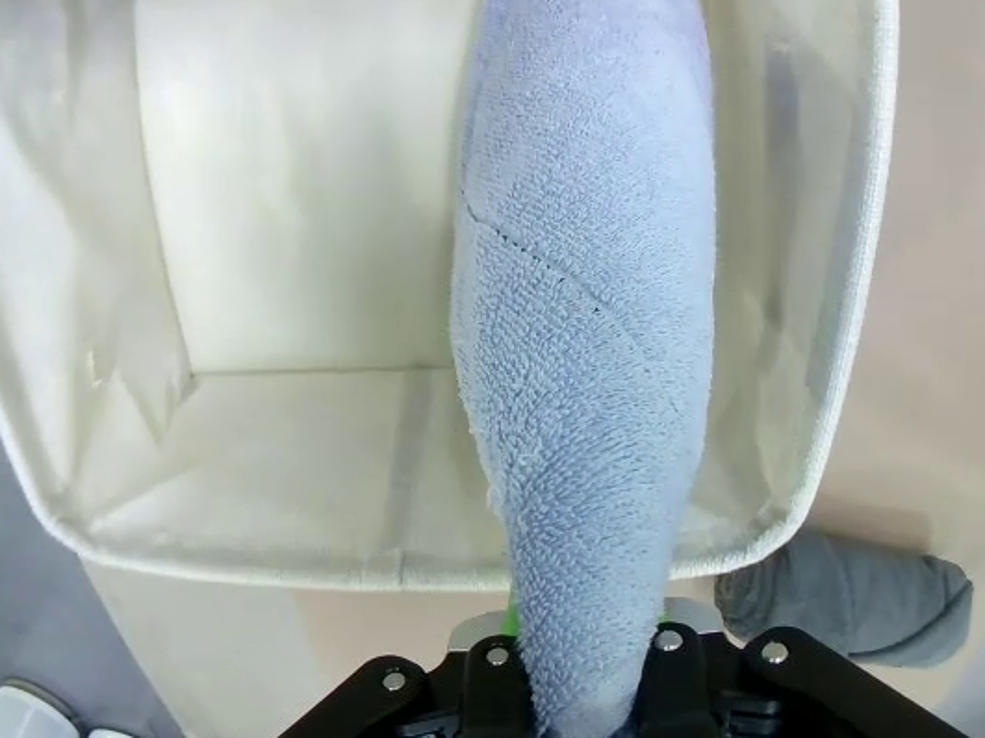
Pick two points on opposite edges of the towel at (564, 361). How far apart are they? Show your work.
True size: about 5.1 cm
Edge pixels: (456, 359), (712, 364)
Size in pixels = sqrt((712 - 456)^2 + (364 - 359)^2) = 256 px
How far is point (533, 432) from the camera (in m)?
0.12
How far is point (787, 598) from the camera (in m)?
0.34
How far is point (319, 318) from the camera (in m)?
0.32
